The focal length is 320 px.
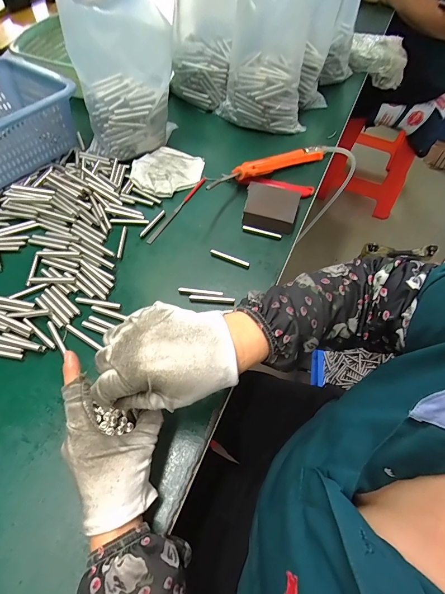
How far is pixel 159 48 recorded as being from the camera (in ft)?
1.483

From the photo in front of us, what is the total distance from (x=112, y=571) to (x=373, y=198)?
177.1cm

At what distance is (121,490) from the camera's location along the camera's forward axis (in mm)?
250

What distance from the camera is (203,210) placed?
501 millimetres

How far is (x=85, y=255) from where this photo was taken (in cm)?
43.5

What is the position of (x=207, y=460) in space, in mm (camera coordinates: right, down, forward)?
(-23, 256, 494)

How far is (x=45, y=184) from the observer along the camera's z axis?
490 mm

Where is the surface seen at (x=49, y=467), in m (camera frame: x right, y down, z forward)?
(-0.169, 0.166, 0.307)

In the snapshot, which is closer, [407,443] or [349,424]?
[407,443]

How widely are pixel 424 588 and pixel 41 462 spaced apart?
318mm

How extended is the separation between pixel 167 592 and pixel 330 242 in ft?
5.608

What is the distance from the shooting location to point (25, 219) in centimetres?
46.9

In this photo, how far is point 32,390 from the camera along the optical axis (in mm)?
345

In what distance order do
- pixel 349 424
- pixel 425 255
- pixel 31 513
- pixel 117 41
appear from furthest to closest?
pixel 425 255 > pixel 117 41 > pixel 31 513 > pixel 349 424

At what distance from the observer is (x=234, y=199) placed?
0.515 meters

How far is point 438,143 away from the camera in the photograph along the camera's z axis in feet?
6.223

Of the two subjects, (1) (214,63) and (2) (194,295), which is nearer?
(2) (194,295)

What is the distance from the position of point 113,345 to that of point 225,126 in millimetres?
566

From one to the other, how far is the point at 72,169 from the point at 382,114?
131.0cm

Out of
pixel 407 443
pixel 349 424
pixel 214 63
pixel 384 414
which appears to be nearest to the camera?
pixel 407 443

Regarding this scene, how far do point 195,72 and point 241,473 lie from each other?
70.3cm

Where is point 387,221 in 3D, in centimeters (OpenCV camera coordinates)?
(88.2, -40.3, 168.8)

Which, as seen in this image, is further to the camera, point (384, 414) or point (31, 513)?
point (31, 513)
